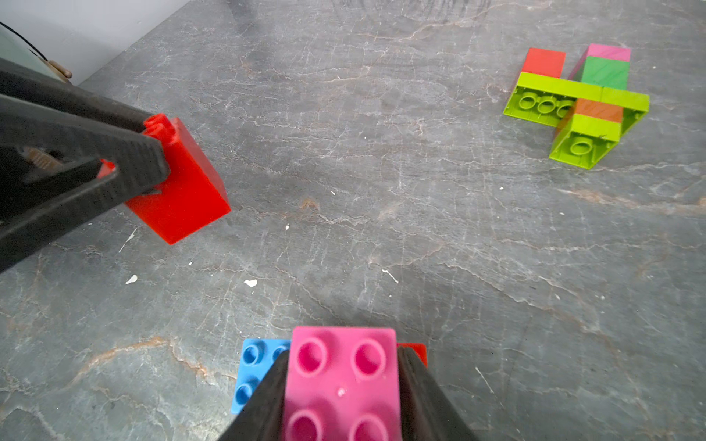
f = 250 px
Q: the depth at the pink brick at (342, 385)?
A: 6.6 cm or so.
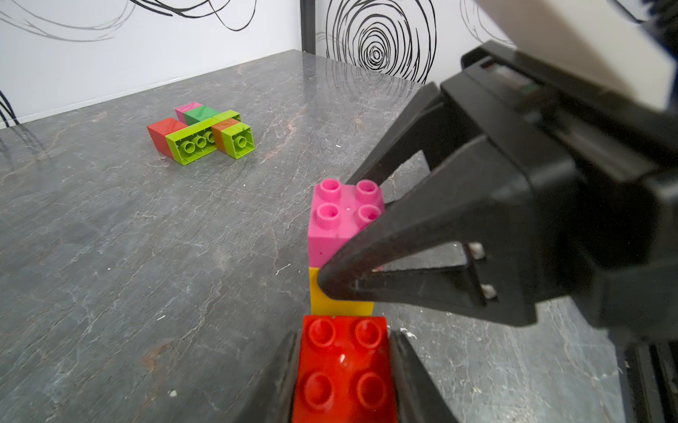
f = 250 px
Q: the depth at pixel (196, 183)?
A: 29.7 cm or so.
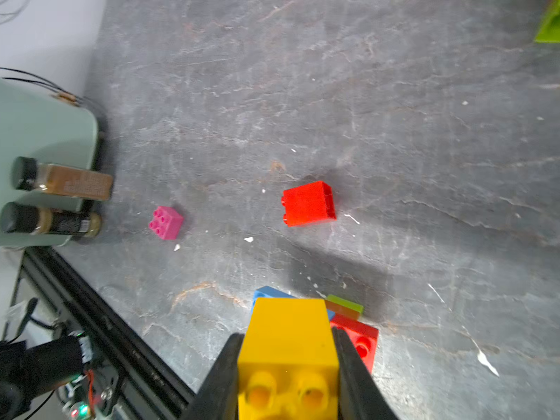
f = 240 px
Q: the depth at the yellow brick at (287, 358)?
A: 7.3 cm or so.
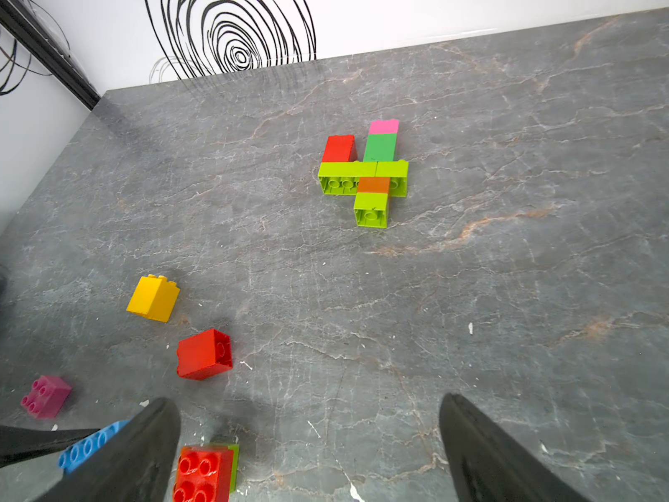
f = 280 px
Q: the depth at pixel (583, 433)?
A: 20.7 cm or so.
